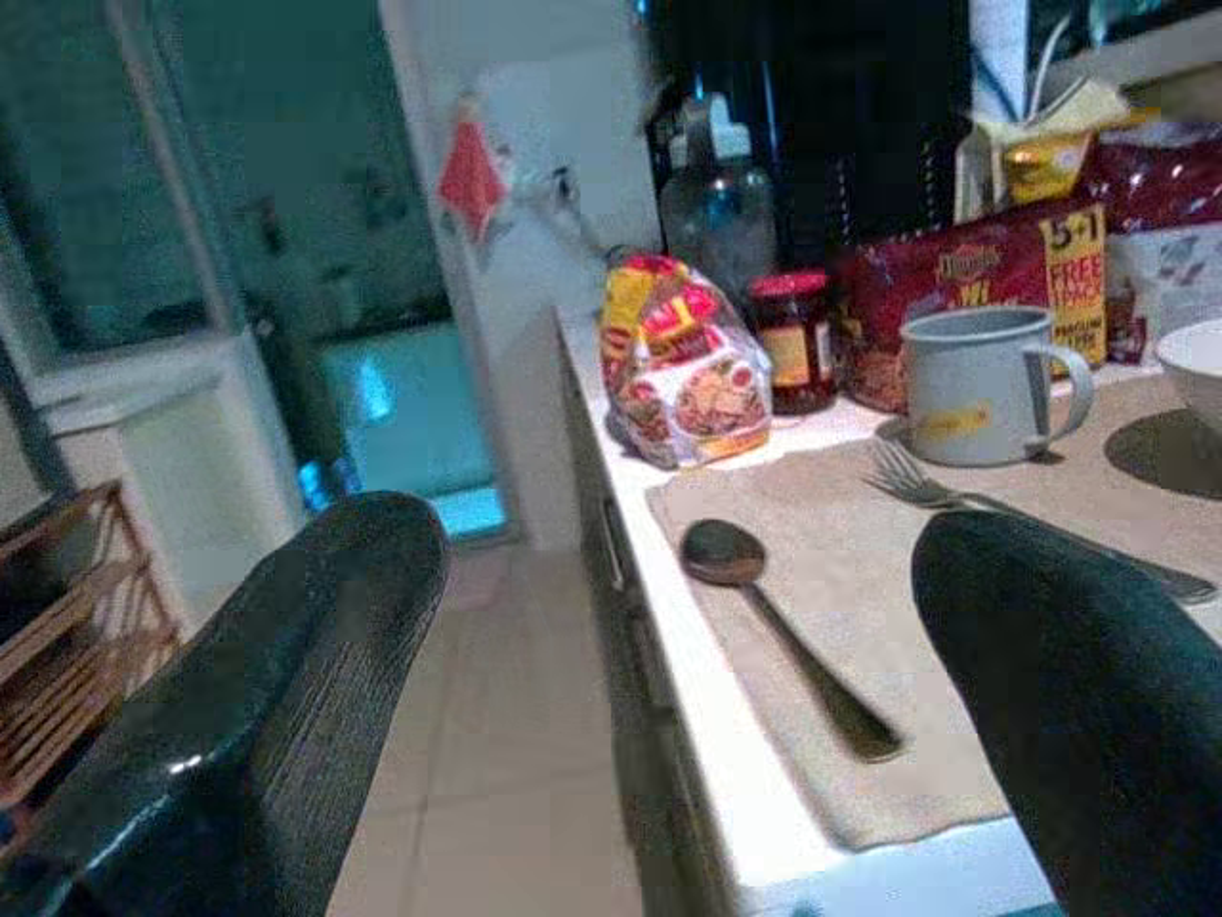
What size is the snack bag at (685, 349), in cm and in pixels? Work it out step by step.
Actual size ≈ 13.9 cm
Edge pixels: (685, 264), (685, 465)
Size in pixels = 465 − 264 = 201 px
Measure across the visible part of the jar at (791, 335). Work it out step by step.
Actual size ≈ 10.7 cm
Edge pixels: (787, 273), (796, 413)
Size in pixels = √((796 − 787)² + (413 − 273)²) = 140 px
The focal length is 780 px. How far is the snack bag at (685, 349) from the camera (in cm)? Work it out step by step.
Depth = focal length × actual size ÷ size in pixels = 780 × 13.9 ÷ 201 = 53.9 cm
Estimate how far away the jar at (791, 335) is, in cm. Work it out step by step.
Depth = focal length × actual size ÷ size in pixels = 780 × 10.7 ÷ 140 = 59.6 cm
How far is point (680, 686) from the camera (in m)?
0.30
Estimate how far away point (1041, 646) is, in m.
0.08
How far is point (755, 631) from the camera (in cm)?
32.5
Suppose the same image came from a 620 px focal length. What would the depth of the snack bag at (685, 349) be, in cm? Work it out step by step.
Depth = focal length × actual size ÷ size in pixels = 620 × 13.9 ÷ 201 = 42.9 cm
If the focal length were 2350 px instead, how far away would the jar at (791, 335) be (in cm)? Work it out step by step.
Depth = focal length × actual size ÷ size in pixels = 2350 × 10.7 ÷ 140 = 179.6 cm
